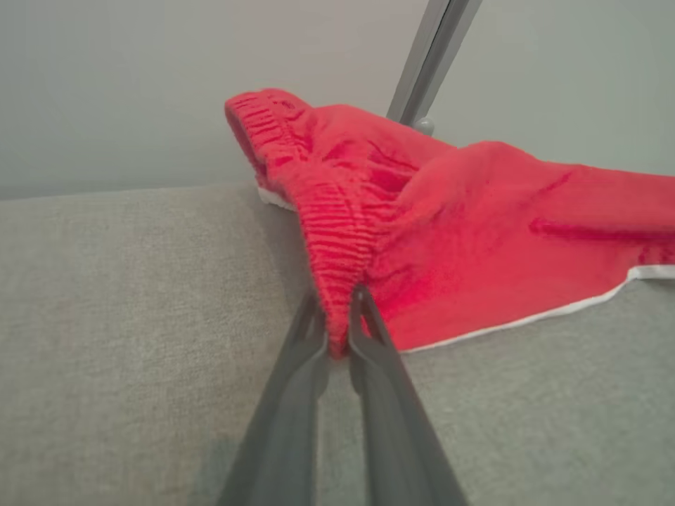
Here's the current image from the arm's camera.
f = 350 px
distance camera to the spot at (494,81): 0.438 m
sensor-to-spot at (21,280) distance: 0.142 m
measured depth of the spot at (57,438): 0.110 m
d(the spot at (57,438), the spot at (88,124)): 0.319 m
the spot at (325,20) camera depth: 0.316 m
depth at the spot at (182,128): 0.359 m
the spot at (88,124) depth value: 0.325 m
